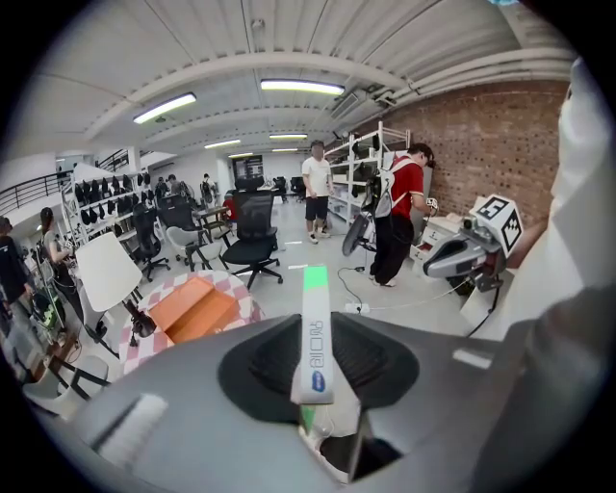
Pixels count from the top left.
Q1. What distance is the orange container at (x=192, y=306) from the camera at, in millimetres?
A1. 385 millimetres.

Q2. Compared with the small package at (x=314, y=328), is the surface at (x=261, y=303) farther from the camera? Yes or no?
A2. Yes.

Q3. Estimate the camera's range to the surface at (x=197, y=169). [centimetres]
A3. 449.5 centimetres.

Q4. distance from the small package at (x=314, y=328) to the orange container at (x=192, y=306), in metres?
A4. 0.502 metres.

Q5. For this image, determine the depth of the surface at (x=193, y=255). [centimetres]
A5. 138.8 centimetres.

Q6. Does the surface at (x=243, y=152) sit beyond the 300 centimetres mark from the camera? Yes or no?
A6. Yes.

